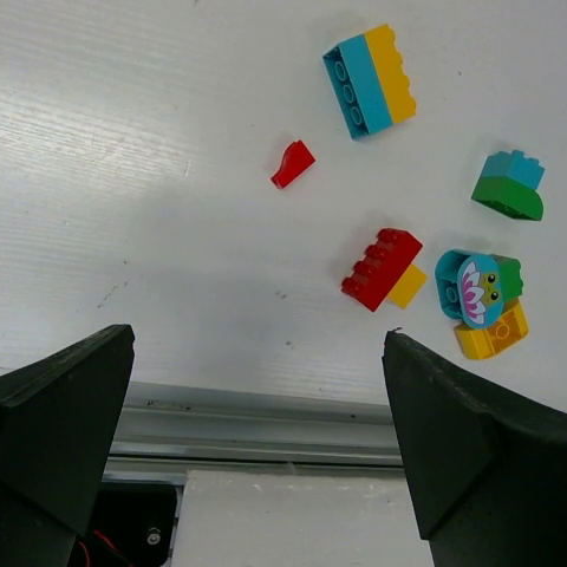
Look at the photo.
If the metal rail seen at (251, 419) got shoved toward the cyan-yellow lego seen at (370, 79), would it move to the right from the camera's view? yes
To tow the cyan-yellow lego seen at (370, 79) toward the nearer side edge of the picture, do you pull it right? yes
